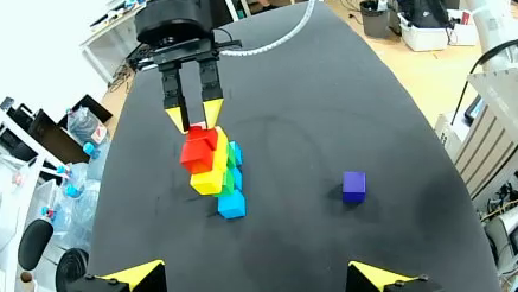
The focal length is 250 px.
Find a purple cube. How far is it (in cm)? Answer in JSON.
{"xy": [355, 181], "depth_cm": 30.8}
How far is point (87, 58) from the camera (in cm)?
224.4
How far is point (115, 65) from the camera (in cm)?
274.4
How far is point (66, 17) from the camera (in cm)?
182.3
